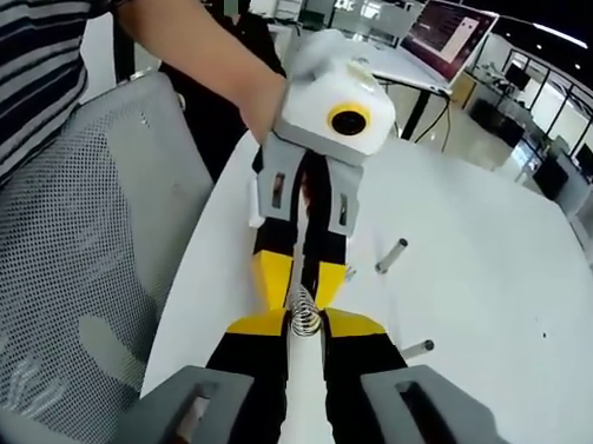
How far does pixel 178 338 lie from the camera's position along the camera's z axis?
197 millimetres

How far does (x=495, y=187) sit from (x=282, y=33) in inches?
70.60

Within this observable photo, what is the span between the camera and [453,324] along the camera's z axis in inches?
10.32

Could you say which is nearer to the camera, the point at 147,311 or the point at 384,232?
the point at 147,311

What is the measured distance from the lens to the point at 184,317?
0.699 feet

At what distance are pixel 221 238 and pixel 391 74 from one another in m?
0.488

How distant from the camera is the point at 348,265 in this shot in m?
0.299

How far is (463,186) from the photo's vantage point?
511mm

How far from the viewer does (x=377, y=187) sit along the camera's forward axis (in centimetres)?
42.1

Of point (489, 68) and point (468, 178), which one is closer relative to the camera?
point (468, 178)

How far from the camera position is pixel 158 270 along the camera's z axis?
0.245m

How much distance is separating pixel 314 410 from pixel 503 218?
0.613 m

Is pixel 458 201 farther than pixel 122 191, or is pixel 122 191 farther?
pixel 458 201

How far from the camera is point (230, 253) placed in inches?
10.82

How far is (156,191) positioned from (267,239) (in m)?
0.165

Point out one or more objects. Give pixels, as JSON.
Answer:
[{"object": "grey mesh chair", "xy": [50, 295]}]

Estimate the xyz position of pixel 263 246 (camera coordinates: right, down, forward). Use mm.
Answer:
(-20, 15, 151)

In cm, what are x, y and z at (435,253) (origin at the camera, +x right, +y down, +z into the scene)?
(21.5, 5.1, 34.3)
